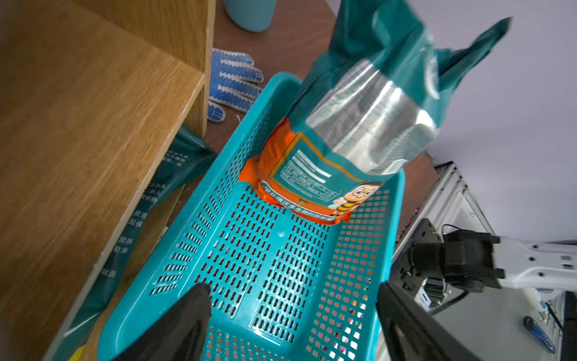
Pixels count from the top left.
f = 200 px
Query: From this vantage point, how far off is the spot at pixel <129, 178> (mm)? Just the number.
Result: 129
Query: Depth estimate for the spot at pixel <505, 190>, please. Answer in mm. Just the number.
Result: 551
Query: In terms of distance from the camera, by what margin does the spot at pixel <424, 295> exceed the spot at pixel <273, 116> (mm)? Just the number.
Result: 107
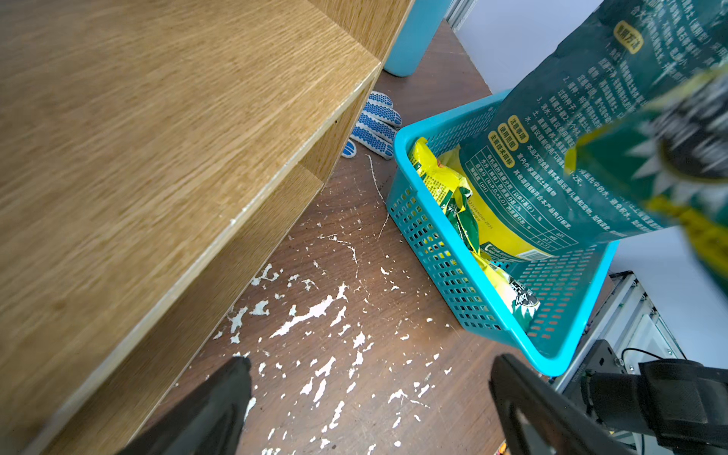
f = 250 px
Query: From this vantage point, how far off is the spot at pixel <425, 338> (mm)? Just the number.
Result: 302
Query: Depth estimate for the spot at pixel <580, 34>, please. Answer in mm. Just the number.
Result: 214
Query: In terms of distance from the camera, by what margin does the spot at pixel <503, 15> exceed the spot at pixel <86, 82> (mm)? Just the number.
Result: 495
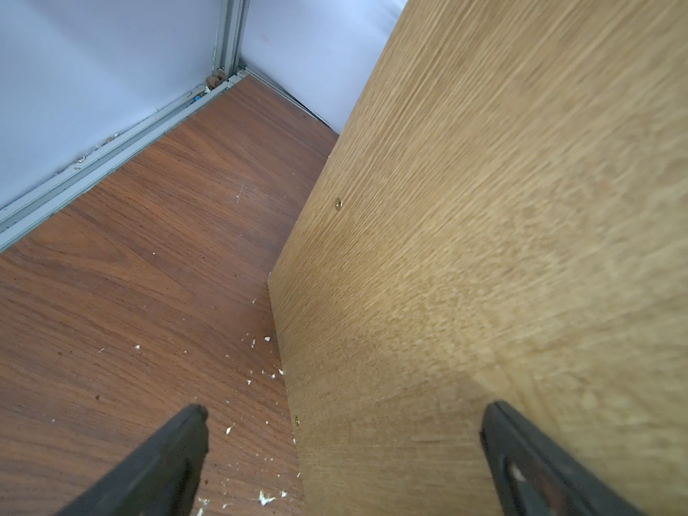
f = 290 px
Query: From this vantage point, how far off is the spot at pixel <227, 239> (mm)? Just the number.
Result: 328
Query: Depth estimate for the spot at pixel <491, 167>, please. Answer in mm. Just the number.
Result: 100
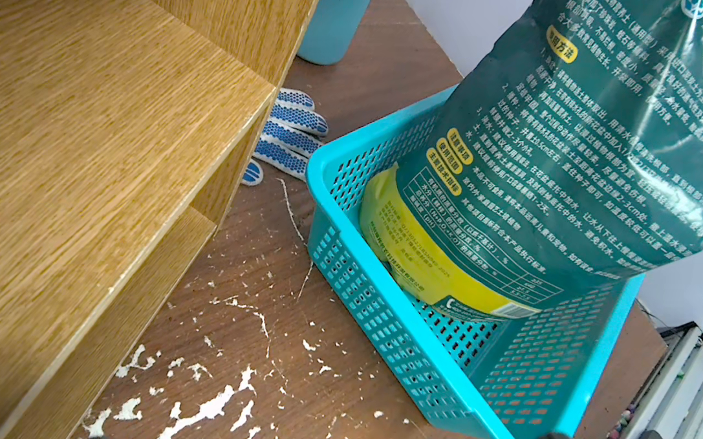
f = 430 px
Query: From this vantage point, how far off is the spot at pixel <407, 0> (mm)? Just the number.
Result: 830
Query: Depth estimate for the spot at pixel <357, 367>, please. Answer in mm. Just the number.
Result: 383
